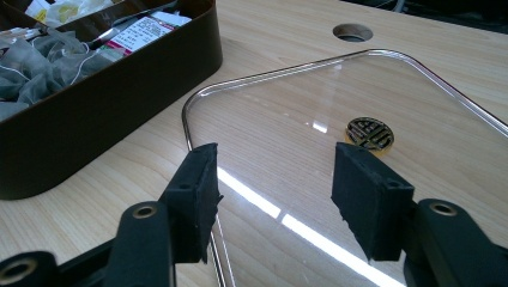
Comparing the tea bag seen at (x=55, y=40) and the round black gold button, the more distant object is the tea bag.
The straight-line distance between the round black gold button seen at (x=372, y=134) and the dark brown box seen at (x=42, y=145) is 8.9 inches.
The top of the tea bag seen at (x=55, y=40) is 2.7 inches above the table.
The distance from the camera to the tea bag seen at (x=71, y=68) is 8.1 inches.
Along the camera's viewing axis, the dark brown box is 6.9 inches out.
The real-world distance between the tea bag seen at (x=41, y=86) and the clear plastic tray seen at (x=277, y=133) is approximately 7.4 inches.
